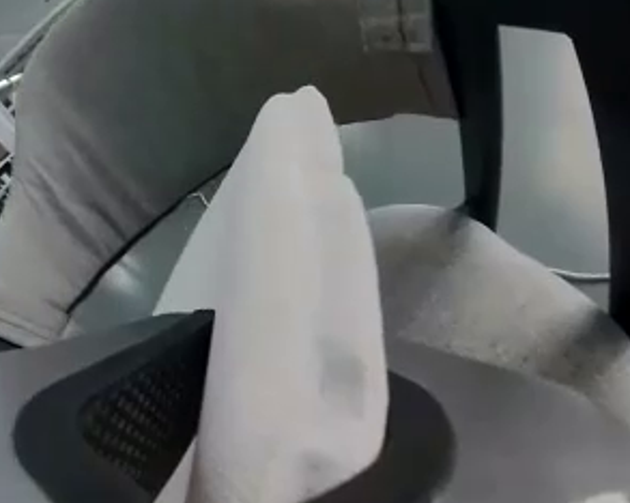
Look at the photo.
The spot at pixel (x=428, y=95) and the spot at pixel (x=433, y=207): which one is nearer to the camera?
spot at pixel (x=428, y=95)
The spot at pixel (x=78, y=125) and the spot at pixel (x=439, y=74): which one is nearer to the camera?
spot at pixel (x=439, y=74)
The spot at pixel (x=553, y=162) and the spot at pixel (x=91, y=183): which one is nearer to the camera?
spot at pixel (x=91, y=183)
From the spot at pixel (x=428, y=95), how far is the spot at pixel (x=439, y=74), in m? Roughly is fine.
0.02
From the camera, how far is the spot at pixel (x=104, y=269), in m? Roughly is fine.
0.33
